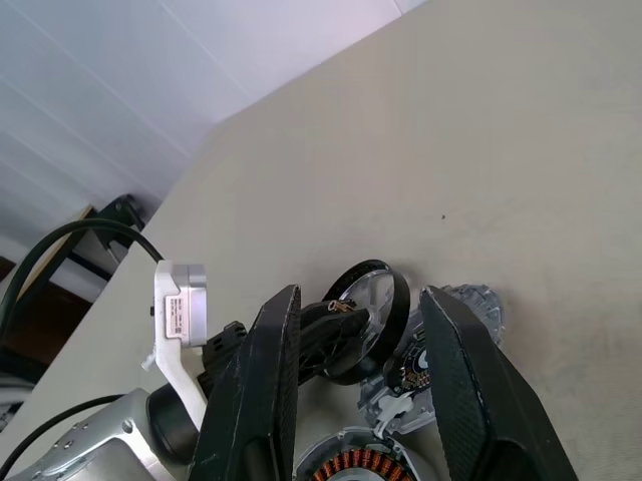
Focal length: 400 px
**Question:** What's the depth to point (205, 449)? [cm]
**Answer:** The depth is 5.9 cm.

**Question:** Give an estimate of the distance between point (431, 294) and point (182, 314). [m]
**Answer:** 0.131 m

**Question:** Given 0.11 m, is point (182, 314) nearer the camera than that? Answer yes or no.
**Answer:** No.

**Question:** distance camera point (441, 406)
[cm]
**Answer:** About 8.2 cm.

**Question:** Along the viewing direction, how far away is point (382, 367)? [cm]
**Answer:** 21.5 cm, roughly.

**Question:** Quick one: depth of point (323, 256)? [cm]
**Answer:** Roughly 33.3 cm.

